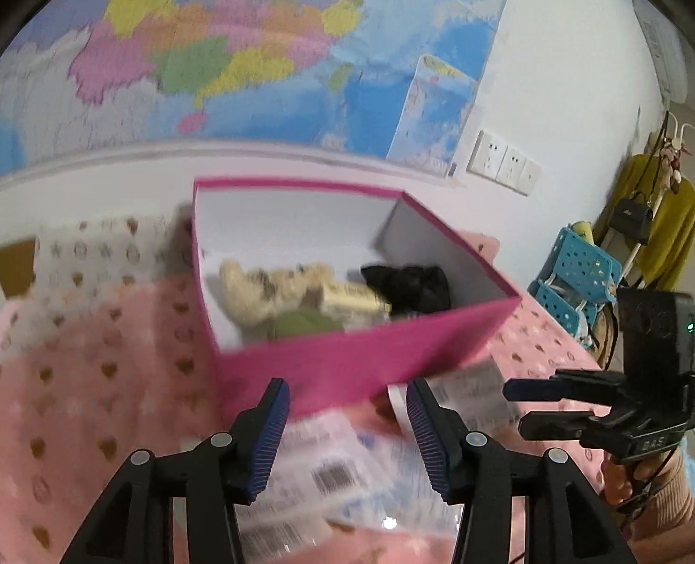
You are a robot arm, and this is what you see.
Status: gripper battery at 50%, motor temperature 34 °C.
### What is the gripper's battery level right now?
It's at 50%.

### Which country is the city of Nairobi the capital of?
Nairobi is the capital of Kenya.

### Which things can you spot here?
I can see a pink and white box with soft-looking items in it, plastic packages, a patterned pink cloth, a wall map, wall sockets, a blue rack, a hanging black bag, and black grippers, one held by a hand.

### From the camera, how far is the point @ 351,295 (centimeters)? Roughly is fine. Leave out the unit.
30

### Under 40cm from the camera, the point @ 299,322? Write 1 for yes and 0 for no.
1

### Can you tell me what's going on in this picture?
A black gripper reaches toward an open box of assorted items on a patterned cloth, with plastic packages in front of it, a colorful map on the wall behind, and a hand holding another gripper at the right.

### the surface at 419,156 further from lens than the cream plush toy @ 272,289
Write 1 for yes and 0 for no.
1

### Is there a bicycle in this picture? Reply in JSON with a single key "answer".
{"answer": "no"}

